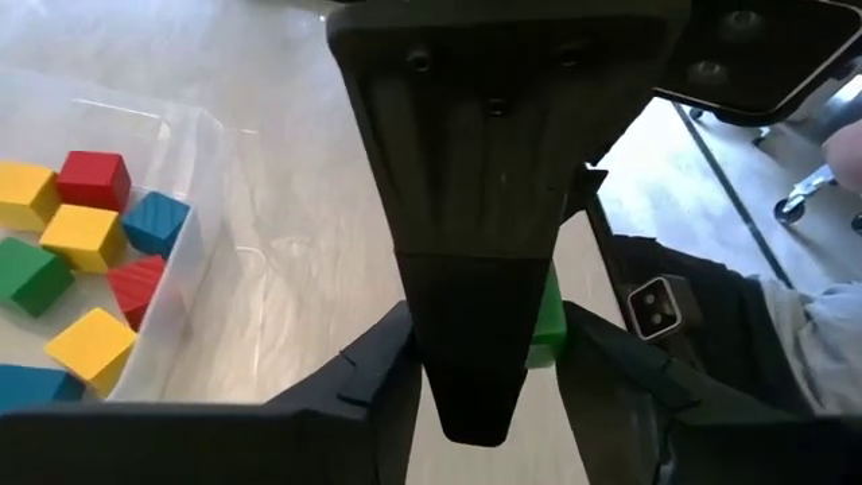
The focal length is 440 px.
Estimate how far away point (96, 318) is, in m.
0.230
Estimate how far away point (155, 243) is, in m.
0.271
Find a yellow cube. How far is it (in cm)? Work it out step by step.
Position in the image: (28, 181)
Edge pixels: (30, 165), (30, 231)
Span in pixels = 231 - 165 = 66 px
True span ~ 4.1 cm
Depth = focal length * true span / span in pixels = 440 * 4.1 / 66 = 27.3 cm
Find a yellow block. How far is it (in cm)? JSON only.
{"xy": [90, 348], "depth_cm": 22.1}
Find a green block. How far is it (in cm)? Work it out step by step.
Position in the image: (37, 278)
Edge pixels: (17, 308), (41, 250)
Span in pixels = sqrt((41 - 17)**2 + (308 - 250)**2) = 63 px
True span ~ 3.3 cm
Depth = focal length * true span / span in pixels = 440 * 3.3 / 63 = 23.0 cm
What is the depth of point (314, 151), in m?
0.389
